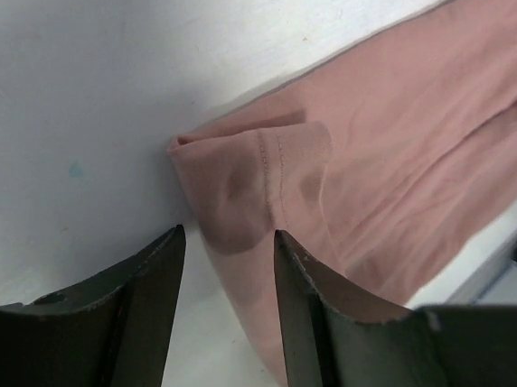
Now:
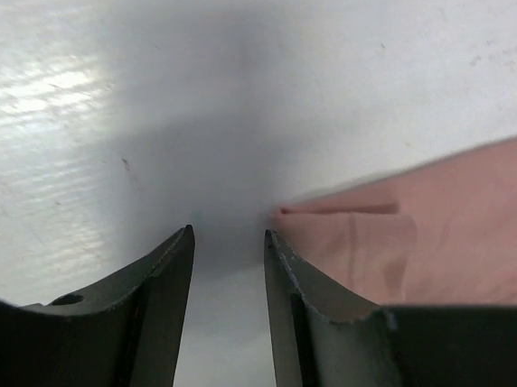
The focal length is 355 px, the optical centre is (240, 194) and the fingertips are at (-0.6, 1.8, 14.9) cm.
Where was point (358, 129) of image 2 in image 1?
[251, 27]
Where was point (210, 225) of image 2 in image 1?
[96, 179]
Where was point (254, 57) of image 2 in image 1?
out of view
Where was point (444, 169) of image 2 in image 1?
[344, 63]
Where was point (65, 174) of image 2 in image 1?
out of view
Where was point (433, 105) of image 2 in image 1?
out of view
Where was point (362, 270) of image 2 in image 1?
[279, 189]
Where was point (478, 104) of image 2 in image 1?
out of view
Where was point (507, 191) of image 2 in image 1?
[401, 79]
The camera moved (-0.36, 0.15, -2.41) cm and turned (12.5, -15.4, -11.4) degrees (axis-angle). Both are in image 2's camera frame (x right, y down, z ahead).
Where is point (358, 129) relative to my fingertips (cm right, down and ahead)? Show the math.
In image 1: (251, 27)
Lens distortion: small
Without the rotation = (251, 27) rotated by (-12.5, 15.4, 11.4) degrees = (370, 122)
Parallax in x = 370 − 358 = 12 px
Pixels from centre = 370 − 240 = 130 px
Depth = (focal length × move right − pixels from centre × move ahead) ÷ parallax = (355 × (-0.36) − 130 × (-2.41)) ÷ 12 = (-127.8 − (-313.3)) ÷ 12 = 185.5 ÷ 12 = 15.5 cm
Right of the camera = (x − centre x) × depth ÷ focal length = (358 − 240) × 15.5 ÷ 355 = 5.2 cm
Down from the camera = (y − centre y) × depth ÷ focal length = (129 − 194) × 15.5 ÷ 355 = -2.8 cm
Offset = (right, down, depth) − fingertips = (5.2, -2.8, 15.5) − (-0.6, 1.8, 14.9) = (5.8, -4.6, 0.6) cm
Would the fingertips close on that exact spot? no
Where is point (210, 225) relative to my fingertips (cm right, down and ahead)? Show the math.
In image 1: (96, 179)
Lens distortion: small
Without the rotation = (96, 179) rotated by (-12.5, 15.4, 11.4) degrees = (195, 238)
Parallax in x = 195 − 210 = -15 px
Pixels from centre = 195 − 240 = -45 px
Depth = (focal length × move right − pixels from centre × move ahead) ÷ parallax = (355 × (-0.36) − (-45) × (-2.41)) ÷ (-15) = (-127.8 − 108.45) ÷ (-15) = -236.25 ÷ (-15) = 15.8 cm
Right of the camera = (x − centre x) × depth ÷ focal length = (210 − 240) × 15.8 ÷ 355 = -1.3 cm
Down from the camera = (y − centre y) × depth ÷ focal length = (225 − 194) × 15.8 ÷ 355 = 1.4 cm
Offset = (right, down, depth) − fingertips = (-1.3, 1.4, 15.8) − (-0.6, 1.8, 14.9) = (-0.7, -0.4, 0.9) cm
Would the fingertips close on that exact spot? maybe
